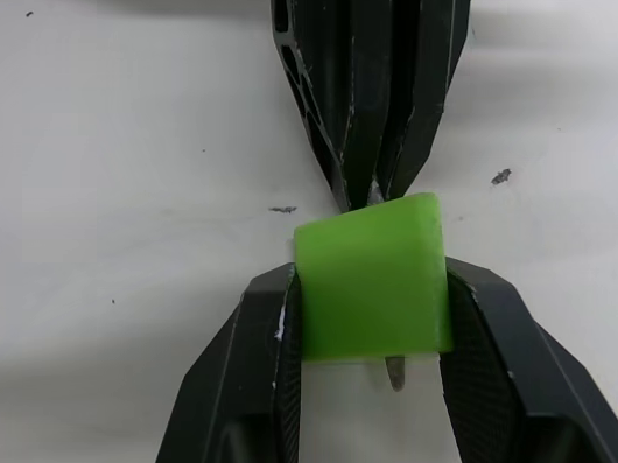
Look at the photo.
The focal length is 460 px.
- Compute the depth of the light green block seen at [372, 274] in camera coordinates. Tell me briefly.
- Close to 0.082 meters.
- The surface at [88, 426] is how far from the camera? Tell me briefly.
- That's 0.085 meters.
- What's the depth to the surface at [120, 78]? Tell me briefly.
- That's 0.107 meters.
